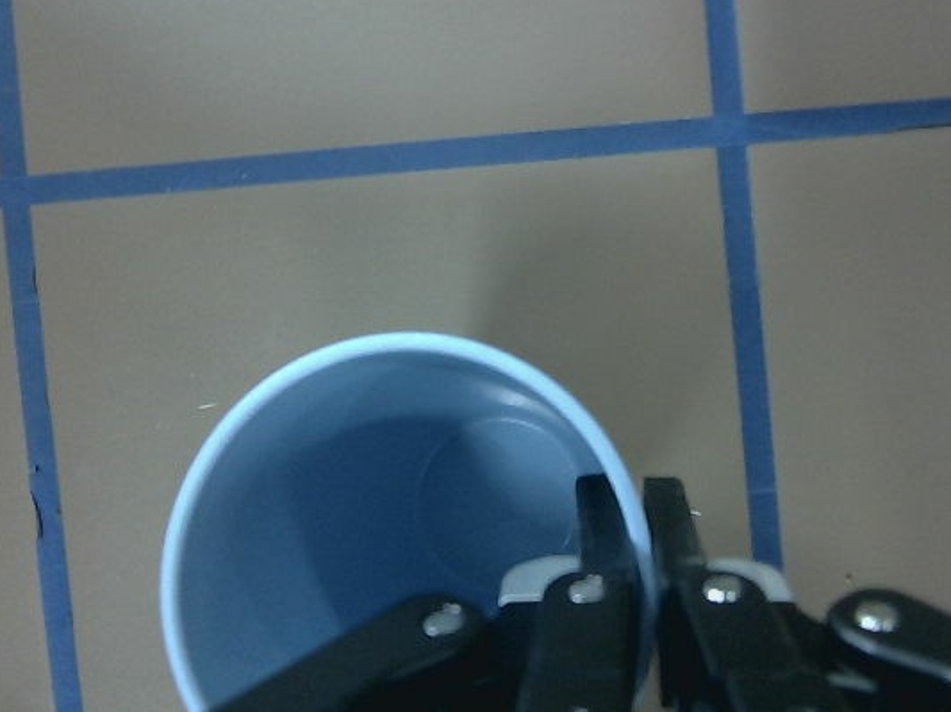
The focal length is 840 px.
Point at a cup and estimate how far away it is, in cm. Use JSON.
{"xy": [373, 511], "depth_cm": 20.9}
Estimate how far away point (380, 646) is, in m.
0.102
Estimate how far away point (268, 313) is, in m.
0.259
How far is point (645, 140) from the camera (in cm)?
25.2
